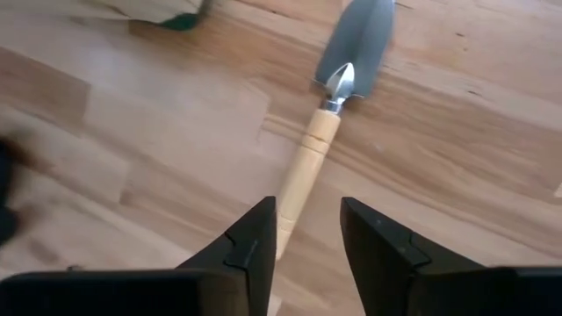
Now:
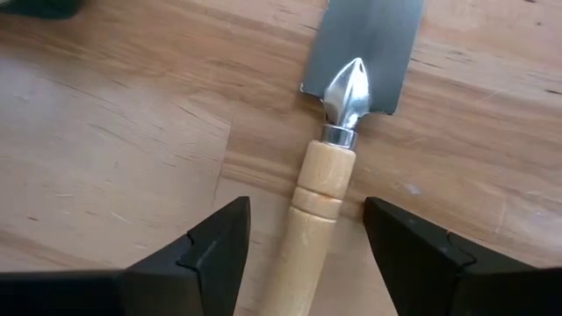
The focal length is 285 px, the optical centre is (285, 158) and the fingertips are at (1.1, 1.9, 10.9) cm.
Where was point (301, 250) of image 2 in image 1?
[301, 171]
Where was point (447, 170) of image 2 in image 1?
[402, 137]
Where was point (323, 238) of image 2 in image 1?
[316, 165]
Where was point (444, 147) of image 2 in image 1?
[401, 122]
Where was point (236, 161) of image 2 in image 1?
[271, 119]
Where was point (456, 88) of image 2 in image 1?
[409, 85]
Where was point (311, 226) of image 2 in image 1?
[309, 156]
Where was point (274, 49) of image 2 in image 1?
[301, 54]
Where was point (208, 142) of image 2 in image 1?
[256, 107]
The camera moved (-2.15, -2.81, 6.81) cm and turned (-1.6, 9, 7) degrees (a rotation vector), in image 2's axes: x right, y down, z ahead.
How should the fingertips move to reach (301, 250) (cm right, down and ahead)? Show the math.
In image 1: (301, 171)
Lens distortion: small
Without the rotation = (301, 171) rotated by (1.6, -9, -7) degrees = (257, 164)
Shift in y = 164 - 250 = -86 px
Pixels from centre = 164 - 158 = 6 px
Depth = (focal length * move down - pixels from centre * move ahead) / shift = (285 * (-2.81) - 6 * 6.81) / (-86) = (-800.85 - 40.86) / (-86) = -841.71 / (-86) = 9.8 cm
Right of the camera = (x - centre x) * depth / focal length = (301 - 285) * 9.8 / 285 = 0.6 cm
Down from the camera = (y - centre y) * depth / focal length = (250 - 158) * 9.8 / 285 = 3.2 cm
From the fingertips = (right, down, depth) - fingertips = (0.6, 3.2, 9.8) - (1.1, 1.9, 10.9) = (-0.5, 1.3, -1.1) cm
Would the fingertips close on that exact spot? yes
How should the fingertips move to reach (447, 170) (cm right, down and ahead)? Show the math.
In image 1: (402, 137)
Lens distortion: small
Without the rotation = (402, 137) rotated by (1.6, -9, -7) degrees = (349, 119)
Shift in x = 349 - 447 = -98 px
Pixels from centre = 349 - 285 = 64 px
Depth = (focal length * move right - pixels from centre * move ahead) / shift = (285 * (-2.15) - 64 * 6.81) / (-98) = (-612.75 - 435.84) / (-98) = -1048.59 / (-98) = 10.7 cm
Right of the camera = (x - centre x) * depth / focal length = (447 - 285) * 10.7 / 285 = 6.1 cm
Down from the camera = (y - centre y) * depth / focal length = (170 - 158) * 10.7 / 285 = 0.5 cm
From the fingertips = (right, down, depth) - fingertips = (6.1, 0.5, 10.7) - (1.1, 1.9, 10.9) = (5.0, -1.4, -0.2) cm
Would the fingertips close on that exact spot? no
